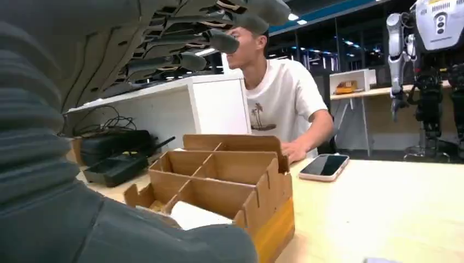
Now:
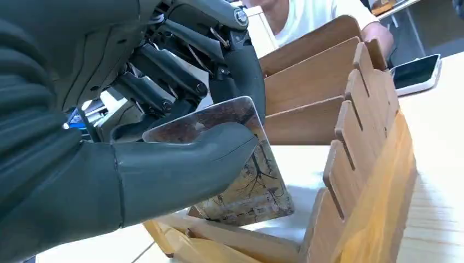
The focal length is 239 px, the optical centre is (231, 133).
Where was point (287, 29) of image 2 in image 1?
[259, 89]
